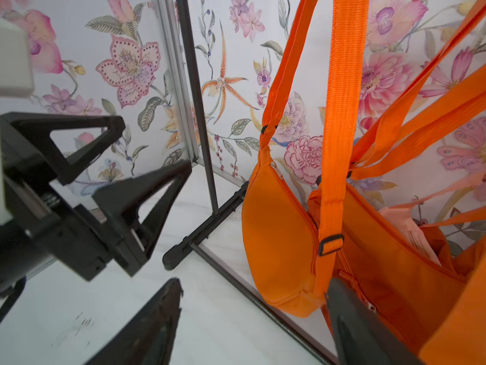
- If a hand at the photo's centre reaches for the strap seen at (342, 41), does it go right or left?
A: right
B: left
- A
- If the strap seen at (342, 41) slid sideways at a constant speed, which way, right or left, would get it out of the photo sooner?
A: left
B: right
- B
